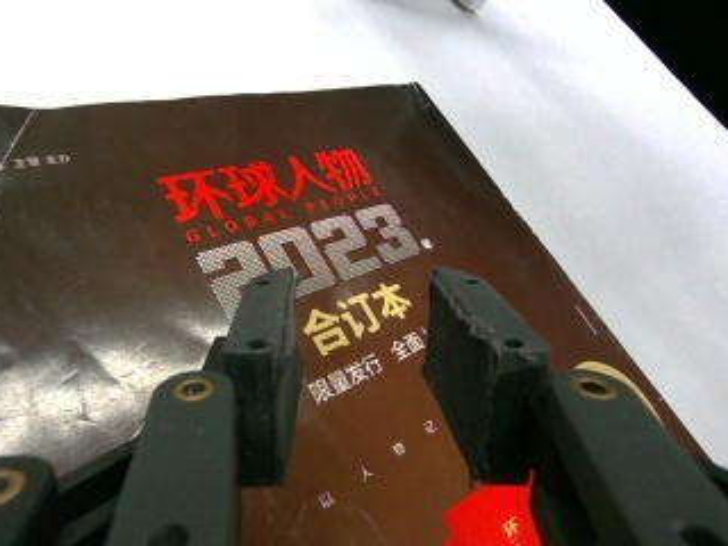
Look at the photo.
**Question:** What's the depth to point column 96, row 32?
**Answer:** Approx. 16.8 cm

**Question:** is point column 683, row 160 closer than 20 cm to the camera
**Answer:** No

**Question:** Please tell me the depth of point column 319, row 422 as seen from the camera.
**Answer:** Approx. 12.6 cm

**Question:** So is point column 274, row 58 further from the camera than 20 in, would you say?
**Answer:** No

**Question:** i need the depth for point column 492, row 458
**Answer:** Approx. 7.8 cm

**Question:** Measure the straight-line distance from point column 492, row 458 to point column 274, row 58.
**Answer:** Approx. 18.7 cm

